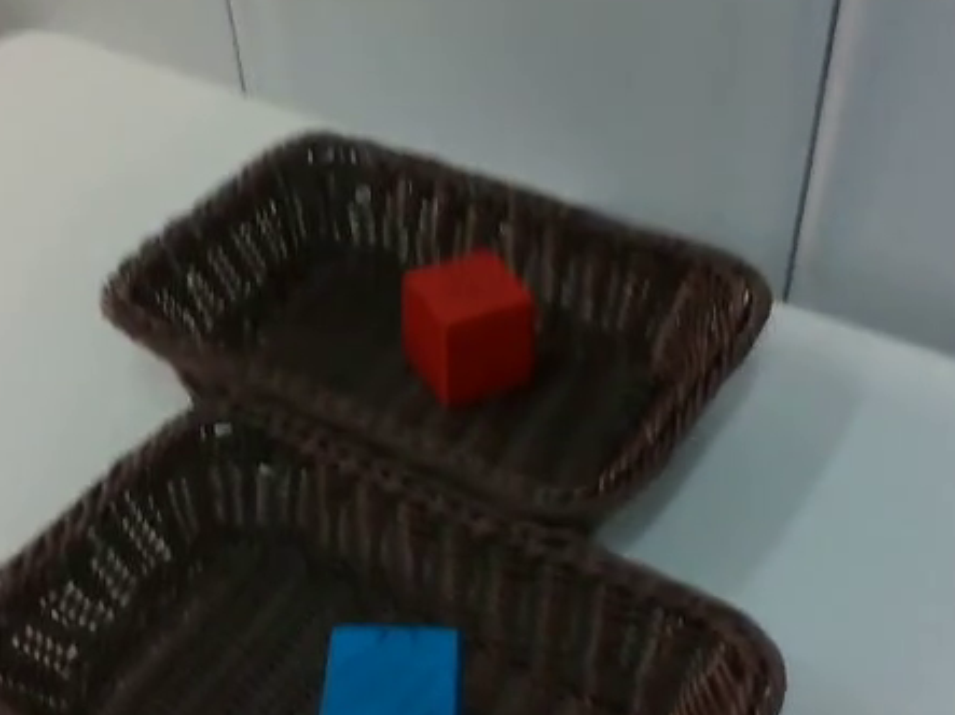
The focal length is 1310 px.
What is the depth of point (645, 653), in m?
0.51
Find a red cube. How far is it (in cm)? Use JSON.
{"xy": [466, 309], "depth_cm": 61.2}
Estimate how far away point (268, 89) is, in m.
0.88
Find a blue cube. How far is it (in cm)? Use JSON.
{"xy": [393, 677], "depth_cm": 48.4}
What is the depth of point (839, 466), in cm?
62.6
